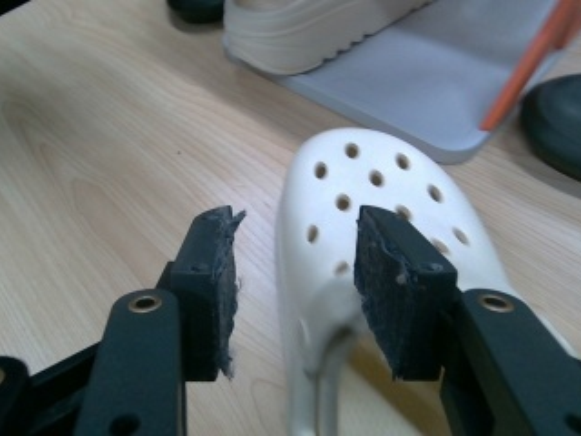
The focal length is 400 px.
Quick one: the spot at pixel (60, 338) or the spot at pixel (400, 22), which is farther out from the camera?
The spot at pixel (400, 22).
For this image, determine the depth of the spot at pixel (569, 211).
0.239 m.
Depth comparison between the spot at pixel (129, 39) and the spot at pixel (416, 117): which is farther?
The spot at pixel (129, 39).
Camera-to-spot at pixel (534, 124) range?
0.253 m.
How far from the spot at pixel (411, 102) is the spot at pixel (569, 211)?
0.120 m.
